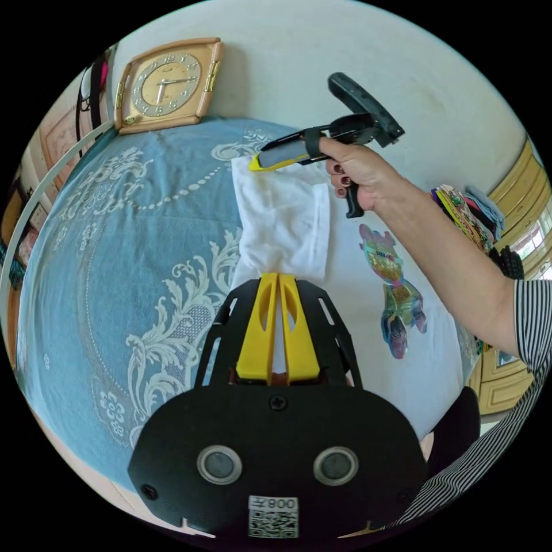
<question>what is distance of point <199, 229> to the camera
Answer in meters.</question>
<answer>0.329</answer>
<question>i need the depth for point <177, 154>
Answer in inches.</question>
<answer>16.5</answer>
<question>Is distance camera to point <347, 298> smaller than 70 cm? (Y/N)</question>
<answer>Y.</answer>
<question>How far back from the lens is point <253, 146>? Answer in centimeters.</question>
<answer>52.8</answer>
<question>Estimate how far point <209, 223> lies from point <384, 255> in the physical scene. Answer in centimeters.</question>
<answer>52.1</answer>
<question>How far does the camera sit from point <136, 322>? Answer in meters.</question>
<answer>0.222</answer>
